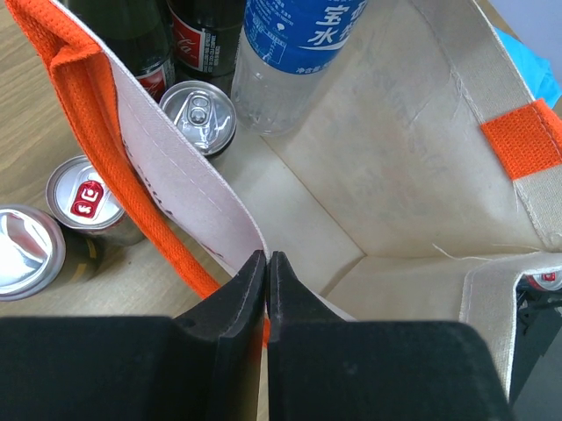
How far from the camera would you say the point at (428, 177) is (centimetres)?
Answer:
25.4
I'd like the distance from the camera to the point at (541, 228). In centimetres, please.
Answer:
20.1
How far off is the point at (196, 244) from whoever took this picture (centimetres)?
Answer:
36.4
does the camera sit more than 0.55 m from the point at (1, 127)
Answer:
No
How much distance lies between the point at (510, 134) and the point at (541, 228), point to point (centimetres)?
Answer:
5.9
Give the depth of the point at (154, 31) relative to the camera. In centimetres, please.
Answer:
19.3
